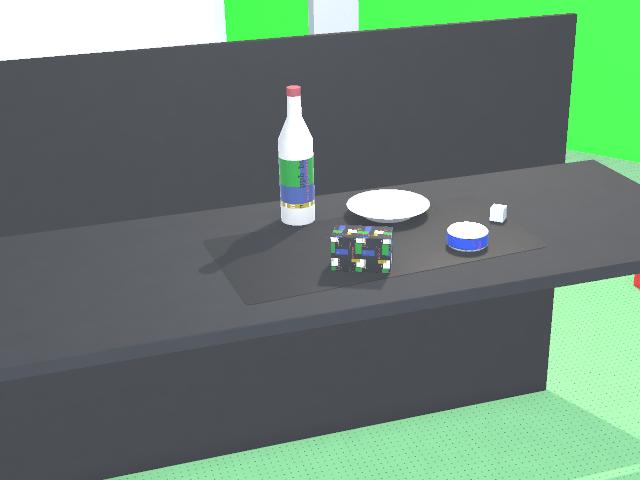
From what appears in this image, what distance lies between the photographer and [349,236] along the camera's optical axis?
1.796 metres

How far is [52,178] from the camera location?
2.168 meters

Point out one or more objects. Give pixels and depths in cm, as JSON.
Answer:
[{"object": "plate", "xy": [388, 205], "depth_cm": 213.3}, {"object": "bottle", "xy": [296, 164], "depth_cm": 198.9}]

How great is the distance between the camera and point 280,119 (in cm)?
227.9

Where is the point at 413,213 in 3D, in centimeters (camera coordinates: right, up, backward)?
(20.9, 5.9, -207.7)

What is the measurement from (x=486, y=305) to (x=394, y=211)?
705mm

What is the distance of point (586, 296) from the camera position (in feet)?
11.281

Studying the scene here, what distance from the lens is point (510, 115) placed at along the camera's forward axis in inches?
97.08

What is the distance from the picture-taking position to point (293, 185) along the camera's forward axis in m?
2.009

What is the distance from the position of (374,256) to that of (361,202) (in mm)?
352

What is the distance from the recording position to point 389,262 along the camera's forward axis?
5.902ft

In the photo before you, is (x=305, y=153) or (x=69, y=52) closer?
(x=305, y=153)

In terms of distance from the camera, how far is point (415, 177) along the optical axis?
245.1 cm

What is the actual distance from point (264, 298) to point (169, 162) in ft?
2.123

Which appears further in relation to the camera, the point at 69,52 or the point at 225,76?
the point at 69,52

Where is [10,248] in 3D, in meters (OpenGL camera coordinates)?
(-0.658, -0.018, -1.971)

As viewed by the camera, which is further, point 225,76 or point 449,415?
point 449,415

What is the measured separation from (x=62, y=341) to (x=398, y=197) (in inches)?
34.70
